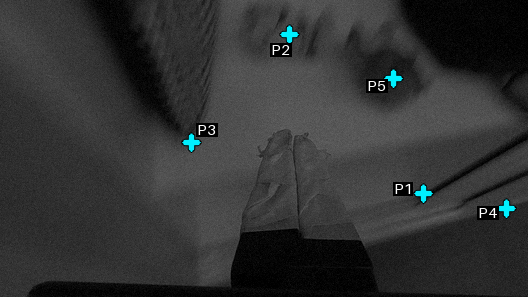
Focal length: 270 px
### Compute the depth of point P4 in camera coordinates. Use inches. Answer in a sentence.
From where the picture was taken, point P4 is about 39 inches away.

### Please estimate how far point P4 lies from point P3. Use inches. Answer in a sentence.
Measured point to point, point P4 and point P3 are 47 inches apart.

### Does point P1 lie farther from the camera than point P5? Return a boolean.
True

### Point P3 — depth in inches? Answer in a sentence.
In this image, the depth of point P3 is roughly 16 inches.

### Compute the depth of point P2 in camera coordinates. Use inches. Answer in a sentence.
Relative to the camera, point P2 sits at a depth of 19 inches.

